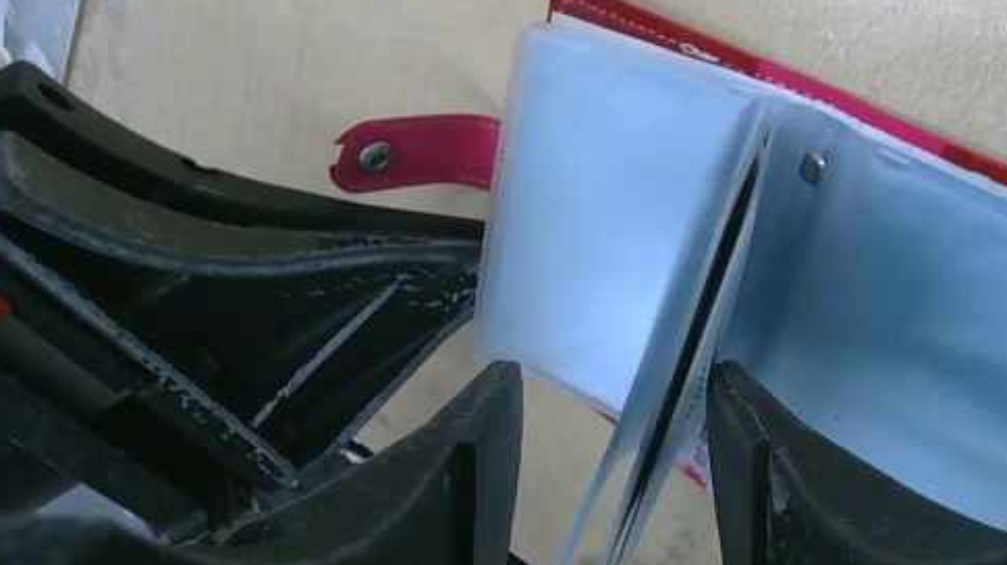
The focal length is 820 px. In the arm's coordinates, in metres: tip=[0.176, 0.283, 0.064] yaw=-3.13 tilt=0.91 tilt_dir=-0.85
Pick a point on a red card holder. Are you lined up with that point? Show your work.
Red card holder: at (443, 146)
Where the gripper would land, going straight down: (646, 364)
Offset right in the picture ≈ -0.079 m
Offset up in the picture ≈ 0.037 m
Picture right, in the arm's axes = (cos(yaw), sin(yaw)) = (cos(-3.13), sin(-3.13)) = (-1.000, -0.012)
Picture up, in the arm's axes = (-sin(yaw), cos(yaw)) = (0.012, -1.000)
Move = offset right · picture right + offset up · picture up = -0.079 · (-1.000, -0.012) + 0.037 · (0.012, -1.000) = (0.079, -0.036) m
Goal = tip + move = (0.176, 0.283) + (0.079, -0.036) = (0.255, 0.247) m
Length of the move = √(0.079² + (-0.036)²) = 0.087 m
Lined up (within 0.02 m)? 0.087 ≥ 0.02, so no
